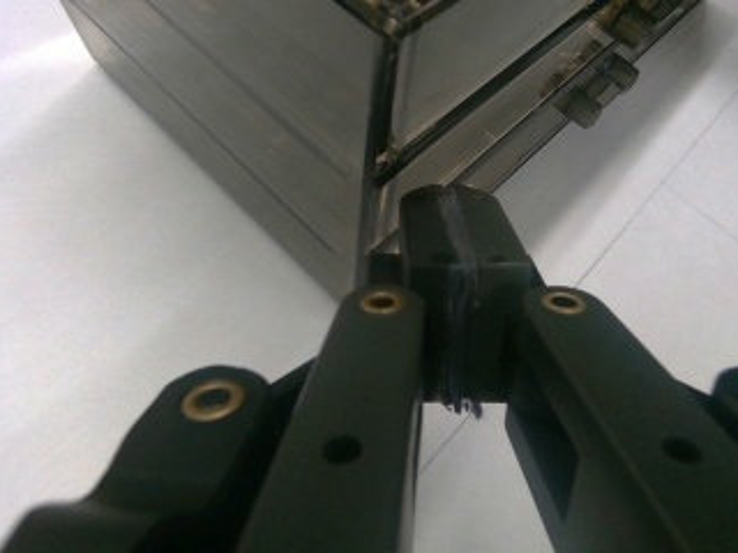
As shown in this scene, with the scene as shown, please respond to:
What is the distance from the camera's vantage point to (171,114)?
151 mm

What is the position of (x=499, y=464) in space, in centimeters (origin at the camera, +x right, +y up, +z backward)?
(3.7, -5.3, -13.7)

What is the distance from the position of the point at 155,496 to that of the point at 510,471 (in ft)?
0.360

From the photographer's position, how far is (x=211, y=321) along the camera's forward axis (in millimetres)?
151

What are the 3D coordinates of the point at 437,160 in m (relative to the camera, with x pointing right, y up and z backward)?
(0.014, 0.023, -0.099)

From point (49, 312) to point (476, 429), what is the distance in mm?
126

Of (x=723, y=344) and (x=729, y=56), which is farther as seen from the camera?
(x=729, y=56)

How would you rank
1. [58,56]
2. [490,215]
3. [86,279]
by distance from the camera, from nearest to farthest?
[490,215], [86,279], [58,56]

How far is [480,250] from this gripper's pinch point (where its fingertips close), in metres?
0.020

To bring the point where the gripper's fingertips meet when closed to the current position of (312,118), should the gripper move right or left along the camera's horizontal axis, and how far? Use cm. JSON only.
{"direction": "left", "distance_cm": 2.3}

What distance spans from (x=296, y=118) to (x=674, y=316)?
13.9 cm

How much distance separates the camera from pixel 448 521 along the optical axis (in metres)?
0.131

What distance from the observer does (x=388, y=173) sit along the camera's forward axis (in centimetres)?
9.2

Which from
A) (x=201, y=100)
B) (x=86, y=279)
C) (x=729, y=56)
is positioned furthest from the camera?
(x=729, y=56)

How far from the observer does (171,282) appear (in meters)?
0.155

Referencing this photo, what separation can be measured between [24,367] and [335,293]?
86 mm

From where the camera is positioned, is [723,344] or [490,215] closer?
[490,215]

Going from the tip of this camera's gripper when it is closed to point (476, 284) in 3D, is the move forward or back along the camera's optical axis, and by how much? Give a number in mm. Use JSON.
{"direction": "back", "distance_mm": 23}

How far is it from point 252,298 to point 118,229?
0.048 metres

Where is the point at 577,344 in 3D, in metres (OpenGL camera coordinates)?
(0.029, -0.010, -0.068)

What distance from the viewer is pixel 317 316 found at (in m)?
0.153

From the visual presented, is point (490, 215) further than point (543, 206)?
No

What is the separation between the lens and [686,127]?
19.1 centimetres

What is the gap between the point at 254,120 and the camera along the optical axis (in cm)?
10.6

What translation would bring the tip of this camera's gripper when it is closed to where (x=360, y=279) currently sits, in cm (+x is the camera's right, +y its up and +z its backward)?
(-1.6, -0.5, -1.8)

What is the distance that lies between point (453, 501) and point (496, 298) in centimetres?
7.4

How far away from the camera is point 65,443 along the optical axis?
135 mm
